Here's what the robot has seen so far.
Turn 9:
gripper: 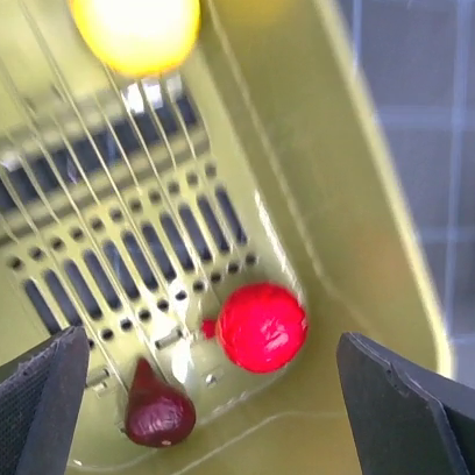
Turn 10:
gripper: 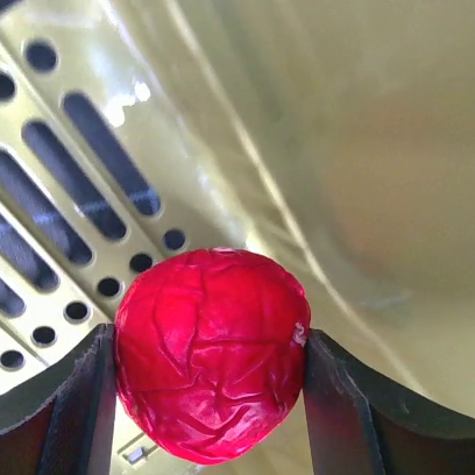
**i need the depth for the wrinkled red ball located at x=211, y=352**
4.8 in

